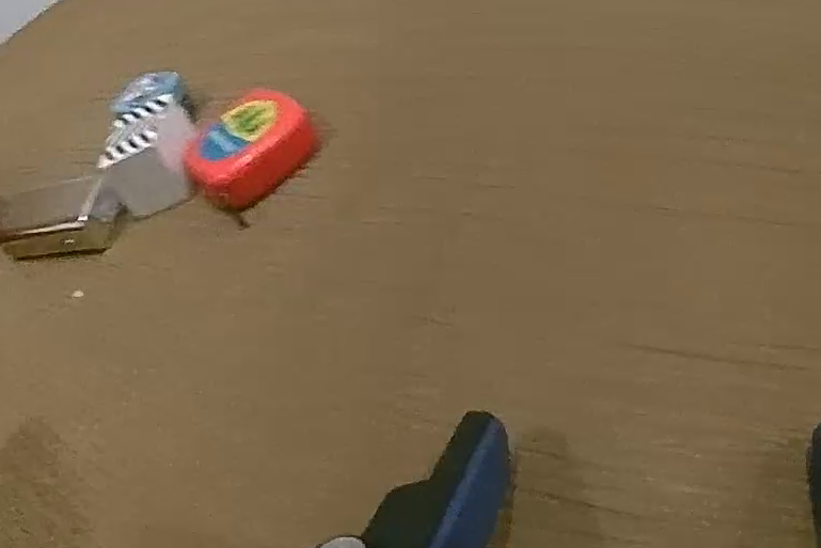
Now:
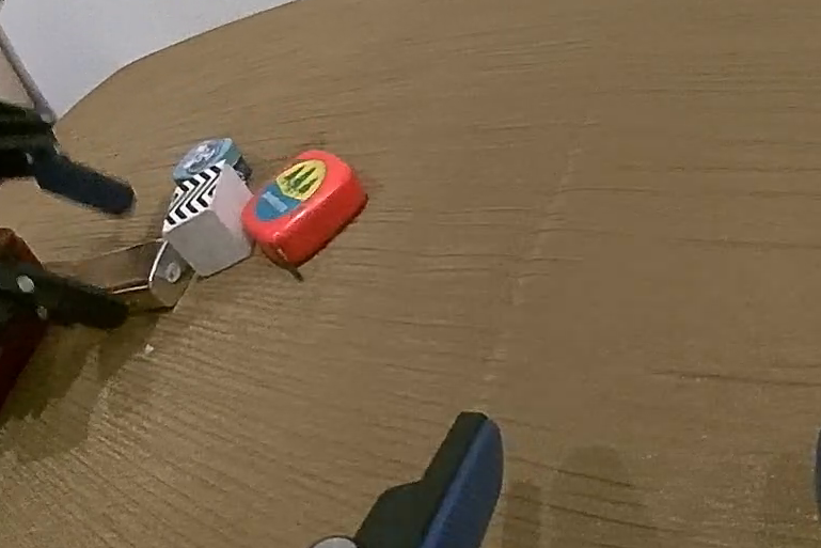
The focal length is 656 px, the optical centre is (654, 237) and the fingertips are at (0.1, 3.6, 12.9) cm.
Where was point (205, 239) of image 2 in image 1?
[144, 178]
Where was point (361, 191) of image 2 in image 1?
[314, 135]
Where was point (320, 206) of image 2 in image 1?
[271, 149]
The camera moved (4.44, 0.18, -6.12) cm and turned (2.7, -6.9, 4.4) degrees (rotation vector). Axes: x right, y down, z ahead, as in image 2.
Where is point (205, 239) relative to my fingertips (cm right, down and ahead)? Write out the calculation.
Same point in image 1: (144, 178)
Lens distortion: too large to triangulate
Estimated depth ≈ 23.1 cm
Right of the camera ≈ -19.1 cm
Down from the camera ≈ 0.1 cm
From the fingertips = (right, down, depth) − fingertips = (-19.1, 0.1, 23.1) − (0.1, 3.6, 12.9) = (-19.2, -3.5, 10.2) cm
Between the fingers? no
